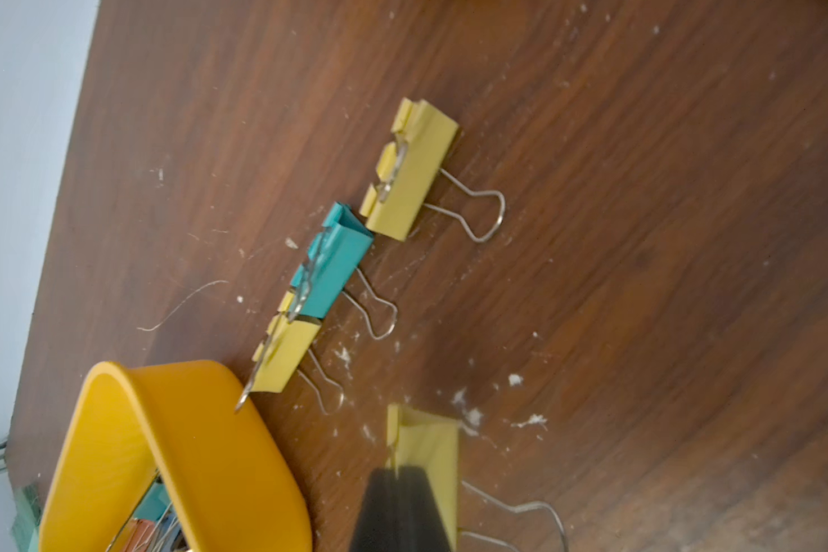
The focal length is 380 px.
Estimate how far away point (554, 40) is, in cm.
13.4
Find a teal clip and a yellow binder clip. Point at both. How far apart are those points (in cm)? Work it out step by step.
Teal clip: at (342, 241), depth ≈ 17.4 cm
Yellow binder clip: at (425, 131), depth ≈ 14.7 cm
Difference in the image plane ≈ 5.1 cm
Depth difference = 17.4 - 14.7 = 2.7 cm
Straight-line distance = sqrt(difference in the image plane^2 + depth difference^2) = sqrt(5.1^2 + 2.7^2) = 5.8 cm
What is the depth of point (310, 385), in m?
0.206
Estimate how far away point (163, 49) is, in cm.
29.9
